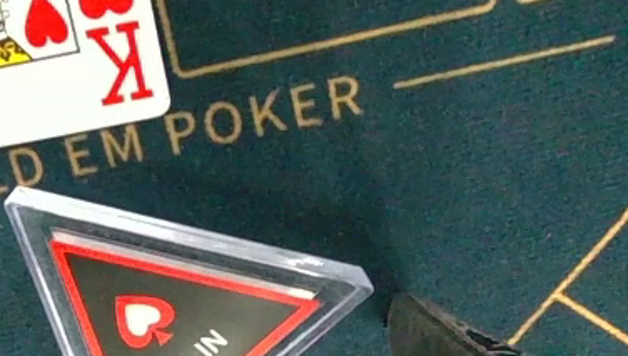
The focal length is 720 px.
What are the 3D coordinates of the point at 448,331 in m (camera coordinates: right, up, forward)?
(0.022, -0.025, 0.122)

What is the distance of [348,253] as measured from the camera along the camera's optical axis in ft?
0.491

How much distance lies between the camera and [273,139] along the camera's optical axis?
140 mm

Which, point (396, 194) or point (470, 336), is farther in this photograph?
point (396, 194)

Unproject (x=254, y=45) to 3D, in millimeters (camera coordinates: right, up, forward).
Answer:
(-11, 24, 134)

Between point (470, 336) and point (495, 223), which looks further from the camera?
point (495, 223)

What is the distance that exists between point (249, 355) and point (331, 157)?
1.67 inches

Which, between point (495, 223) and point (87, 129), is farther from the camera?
point (495, 223)

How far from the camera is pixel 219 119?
0.450 ft

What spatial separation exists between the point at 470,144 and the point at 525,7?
1.04 inches

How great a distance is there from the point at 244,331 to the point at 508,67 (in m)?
0.071

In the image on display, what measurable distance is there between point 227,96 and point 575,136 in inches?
2.67

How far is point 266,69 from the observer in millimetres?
136

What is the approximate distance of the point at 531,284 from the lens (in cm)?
15.9

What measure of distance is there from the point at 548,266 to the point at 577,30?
0.048 metres

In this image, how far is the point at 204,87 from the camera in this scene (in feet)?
0.443

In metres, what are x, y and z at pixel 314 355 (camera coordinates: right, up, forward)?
(0.000, -0.038, 0.156)

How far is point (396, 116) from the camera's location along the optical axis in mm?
143

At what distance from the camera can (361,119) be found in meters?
0.142

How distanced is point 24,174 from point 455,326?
0.084 m

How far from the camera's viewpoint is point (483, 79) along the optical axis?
5.65 inches
